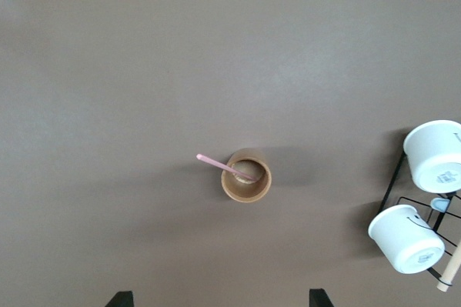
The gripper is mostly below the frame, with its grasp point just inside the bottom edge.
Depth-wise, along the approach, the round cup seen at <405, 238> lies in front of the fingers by 12 in.
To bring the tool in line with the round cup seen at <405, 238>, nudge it right.
